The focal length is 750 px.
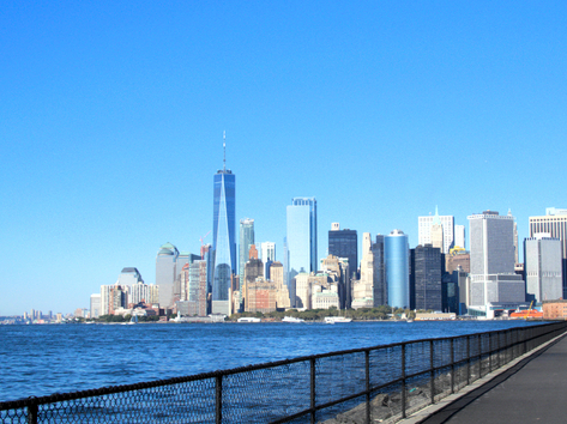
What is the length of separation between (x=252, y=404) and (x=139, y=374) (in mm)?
37006

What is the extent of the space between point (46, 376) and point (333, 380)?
1502 inches

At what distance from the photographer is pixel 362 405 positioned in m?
18.4

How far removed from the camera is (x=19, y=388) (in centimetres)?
3787

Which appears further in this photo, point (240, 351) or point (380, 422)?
point (240, 351)

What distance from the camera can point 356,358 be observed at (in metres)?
11.1

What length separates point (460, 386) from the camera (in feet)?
58.7

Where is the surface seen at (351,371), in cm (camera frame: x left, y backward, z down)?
(-100, -1098, 235)

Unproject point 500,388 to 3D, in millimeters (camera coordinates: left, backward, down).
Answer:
(-5124, -17515, 4182)

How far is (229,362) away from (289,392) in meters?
44.7

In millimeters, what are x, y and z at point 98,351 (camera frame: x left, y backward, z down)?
(18781, -77803, 14261)

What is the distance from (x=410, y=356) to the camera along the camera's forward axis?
45.8 feet

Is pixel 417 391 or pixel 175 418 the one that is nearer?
pixel 175 418

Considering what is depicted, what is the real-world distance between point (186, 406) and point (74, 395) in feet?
6.62

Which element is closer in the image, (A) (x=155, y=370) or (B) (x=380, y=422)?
(B) (x=380, y=422)

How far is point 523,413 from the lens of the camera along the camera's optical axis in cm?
1320

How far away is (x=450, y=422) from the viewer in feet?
40.5

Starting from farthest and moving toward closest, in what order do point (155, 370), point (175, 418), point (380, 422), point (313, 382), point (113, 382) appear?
point (155, 370), point (113, 382), point (380, 422), point (313, 382), point (175, 418)

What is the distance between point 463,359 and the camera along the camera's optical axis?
60.2 feet

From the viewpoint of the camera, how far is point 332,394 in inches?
415

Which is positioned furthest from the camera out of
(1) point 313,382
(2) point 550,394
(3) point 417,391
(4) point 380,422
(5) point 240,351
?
(5) point 240,351

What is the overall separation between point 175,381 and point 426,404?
374 inches

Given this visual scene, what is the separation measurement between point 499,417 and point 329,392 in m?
4.03
